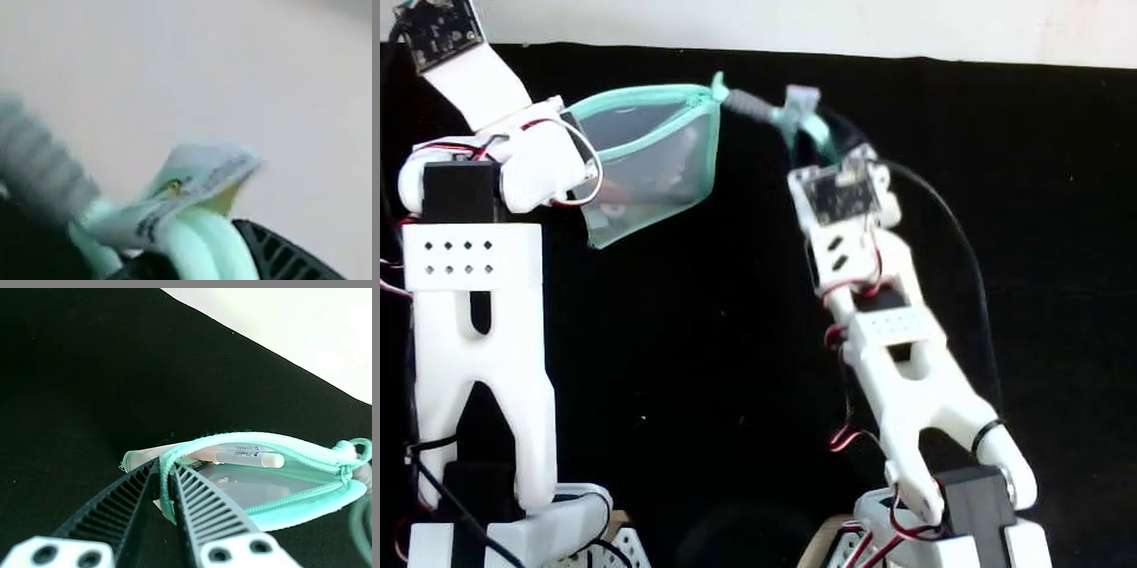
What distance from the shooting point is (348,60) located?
356mm

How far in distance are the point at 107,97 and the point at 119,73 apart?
17mm

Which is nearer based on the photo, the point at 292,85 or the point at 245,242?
the point at 245,242

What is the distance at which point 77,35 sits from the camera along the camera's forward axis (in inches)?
14.89

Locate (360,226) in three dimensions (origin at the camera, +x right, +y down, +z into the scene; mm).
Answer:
(110, 55, 375)

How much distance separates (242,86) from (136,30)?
0.073 m

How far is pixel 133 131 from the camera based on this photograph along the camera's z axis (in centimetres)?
38.3

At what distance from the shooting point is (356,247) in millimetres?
379

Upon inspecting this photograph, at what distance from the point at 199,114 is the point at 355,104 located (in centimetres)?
9.6

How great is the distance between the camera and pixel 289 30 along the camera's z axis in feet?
1.178

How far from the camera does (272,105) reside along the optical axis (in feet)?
1.217

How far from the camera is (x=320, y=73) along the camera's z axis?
36.2cm

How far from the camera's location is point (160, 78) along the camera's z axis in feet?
1.234

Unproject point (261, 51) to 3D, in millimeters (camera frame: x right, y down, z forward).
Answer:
(45, -53, 366)

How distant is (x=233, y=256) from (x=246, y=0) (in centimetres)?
26.6

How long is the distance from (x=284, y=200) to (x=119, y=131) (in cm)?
11.1

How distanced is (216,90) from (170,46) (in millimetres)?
39

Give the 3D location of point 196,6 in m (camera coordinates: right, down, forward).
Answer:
(0.006, -0.080, 0.366)

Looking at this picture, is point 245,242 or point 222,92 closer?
point 245,242

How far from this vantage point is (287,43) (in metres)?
0.361
